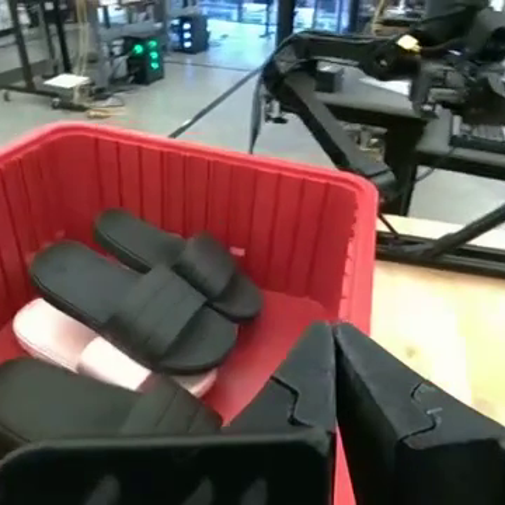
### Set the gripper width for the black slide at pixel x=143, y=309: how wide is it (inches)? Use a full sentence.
The breadth of the black slide at pixel x=143, y=309 is about 3.7 in.

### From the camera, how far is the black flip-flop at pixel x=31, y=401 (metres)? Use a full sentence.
The distance between the lens and the black flip-flop at pixel x=31, y=401 is 0.396 m.

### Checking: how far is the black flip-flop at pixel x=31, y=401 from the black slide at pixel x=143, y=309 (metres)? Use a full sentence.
A straight line from the black flip-flop at pixel x=31, y=401 to the black slide at pixel x=143, y=309 would be 0.129 m long.

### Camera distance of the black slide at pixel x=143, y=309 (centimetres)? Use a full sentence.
From the lens, the black slide at pixel x=143, y=309 is about 46.9 cm away.

